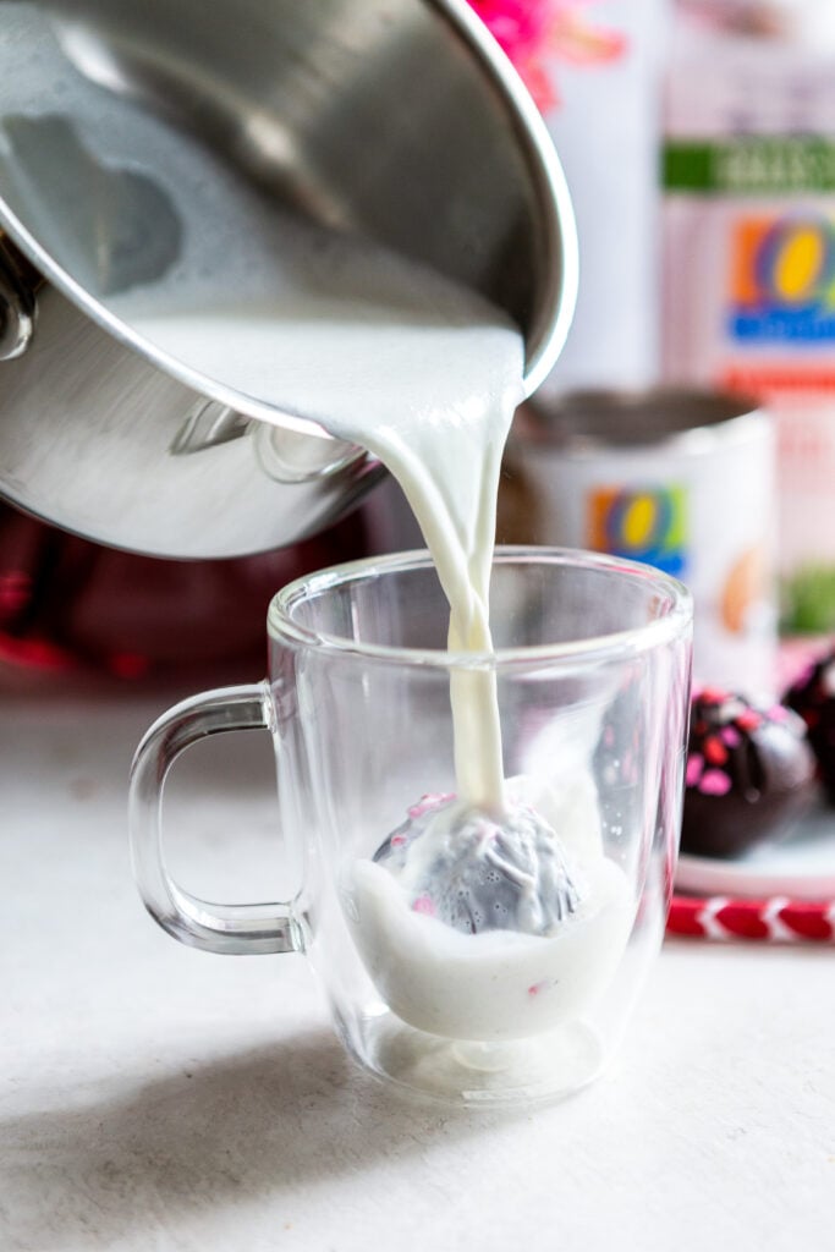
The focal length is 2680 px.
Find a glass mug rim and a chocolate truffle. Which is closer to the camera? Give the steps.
Glass mug rim: pixel (496, 658), depth ≈ 52.5 cm
Chocolate truffle: pixel (742, 774), depth ≈ 65.9 cm
Comparison: 52.5 < 65.9
Closer to the camera: glass mug rim
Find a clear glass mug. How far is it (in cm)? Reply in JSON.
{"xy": [401, 754], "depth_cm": 55.9}
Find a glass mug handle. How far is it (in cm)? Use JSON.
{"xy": [149, 829], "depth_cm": 56.6}
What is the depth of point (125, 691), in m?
0.833
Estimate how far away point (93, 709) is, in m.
0.818
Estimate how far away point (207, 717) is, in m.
0.567
